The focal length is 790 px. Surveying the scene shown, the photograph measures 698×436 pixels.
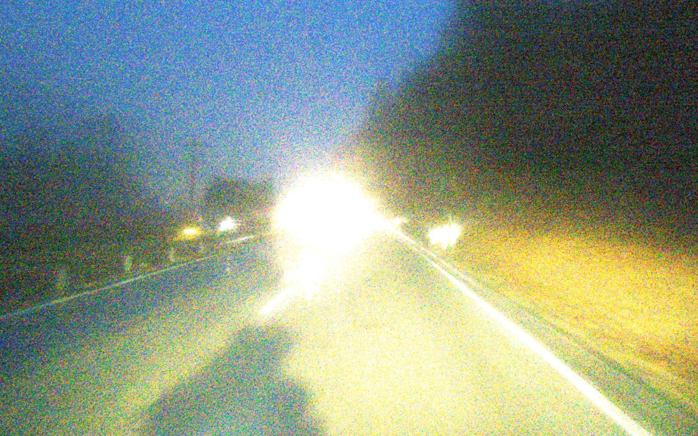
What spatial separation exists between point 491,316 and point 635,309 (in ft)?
7.43

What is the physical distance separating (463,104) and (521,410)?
32.8 m

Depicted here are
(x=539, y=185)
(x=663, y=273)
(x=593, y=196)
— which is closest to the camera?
(x=663, y=273)

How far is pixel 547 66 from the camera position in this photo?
23533mm

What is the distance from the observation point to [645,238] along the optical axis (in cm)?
1343

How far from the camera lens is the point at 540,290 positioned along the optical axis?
14.1m

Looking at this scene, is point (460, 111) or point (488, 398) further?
point (460, 111)

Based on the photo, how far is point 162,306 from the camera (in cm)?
1288

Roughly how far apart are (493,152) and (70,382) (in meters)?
35.5

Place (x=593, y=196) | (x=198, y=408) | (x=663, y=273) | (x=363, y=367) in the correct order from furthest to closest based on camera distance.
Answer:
1. (x=593, y=196)
2. (x=663, y=273)
3. (x=363, y=367)
4. (x=198, y=408)

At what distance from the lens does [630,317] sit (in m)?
10.1

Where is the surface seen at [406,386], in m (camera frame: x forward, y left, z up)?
(7.06, -0.52, -1.44)

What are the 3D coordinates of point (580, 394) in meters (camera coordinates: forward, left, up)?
(6.69, -2.00, -1.45)

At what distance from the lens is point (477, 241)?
28.3 meters

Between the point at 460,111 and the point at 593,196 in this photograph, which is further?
the point at 460,111

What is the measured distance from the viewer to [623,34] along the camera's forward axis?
77.7 feet

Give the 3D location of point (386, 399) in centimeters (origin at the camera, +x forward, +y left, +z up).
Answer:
(659, -31, -145)

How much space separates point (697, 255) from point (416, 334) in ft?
13.8

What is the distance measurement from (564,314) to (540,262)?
650 centimetres

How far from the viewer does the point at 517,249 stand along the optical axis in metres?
21.5

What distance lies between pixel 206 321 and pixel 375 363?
13.5 feet

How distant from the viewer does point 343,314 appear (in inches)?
473

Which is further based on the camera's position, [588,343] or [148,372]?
[588,343]
